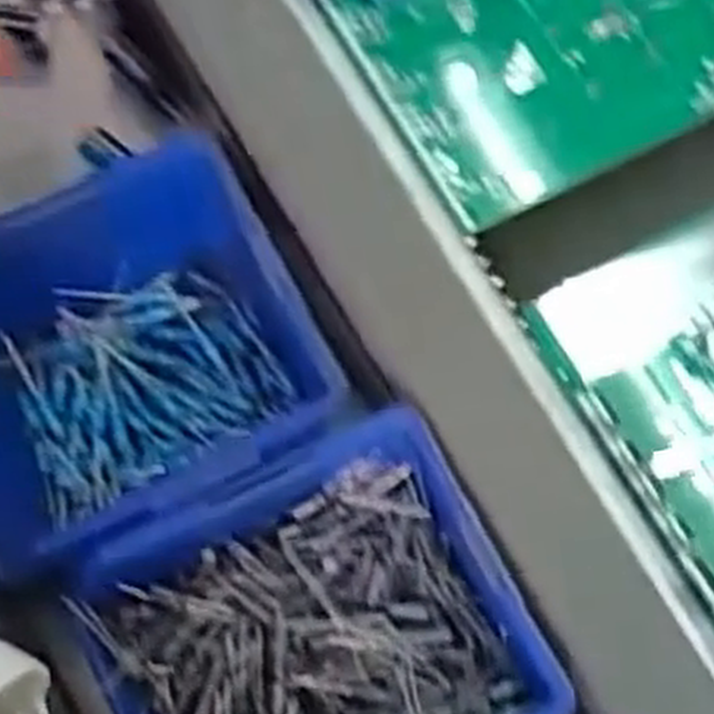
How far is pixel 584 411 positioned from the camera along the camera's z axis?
1.314ft

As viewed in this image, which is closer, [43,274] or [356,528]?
[356,528]

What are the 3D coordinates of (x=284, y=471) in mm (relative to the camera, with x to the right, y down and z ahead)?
(-24, 39, 389)

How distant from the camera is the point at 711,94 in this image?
45.5cm

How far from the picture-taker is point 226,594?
15.35 inches

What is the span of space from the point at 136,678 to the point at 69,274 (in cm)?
15.7

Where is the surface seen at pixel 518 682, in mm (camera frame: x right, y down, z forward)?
(52, 107, 367)

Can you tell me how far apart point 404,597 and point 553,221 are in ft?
0.500

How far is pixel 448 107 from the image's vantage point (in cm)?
46.2

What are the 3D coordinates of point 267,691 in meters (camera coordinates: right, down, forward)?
(-0.030, 0.110, 0.378)

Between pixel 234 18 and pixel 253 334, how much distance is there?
0.387 feet

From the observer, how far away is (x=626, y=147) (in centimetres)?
44.7

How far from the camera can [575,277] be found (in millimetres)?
424

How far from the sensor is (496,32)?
47.2cm

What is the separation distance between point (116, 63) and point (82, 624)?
253 mm

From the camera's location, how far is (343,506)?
0.395m

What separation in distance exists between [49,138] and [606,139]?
24.6 centimetres

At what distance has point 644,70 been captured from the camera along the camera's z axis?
18.03 inches

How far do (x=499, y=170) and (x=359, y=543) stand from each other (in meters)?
0.154

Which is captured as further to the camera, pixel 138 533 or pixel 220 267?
pixel 220 267
